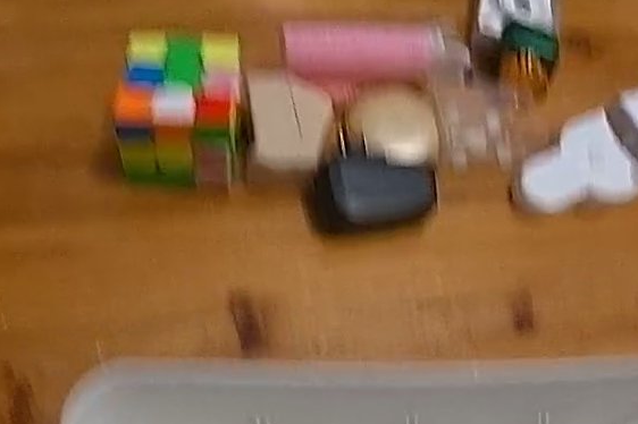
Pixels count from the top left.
The real width of the puzzle cube near 177,96 is roughly two inches.
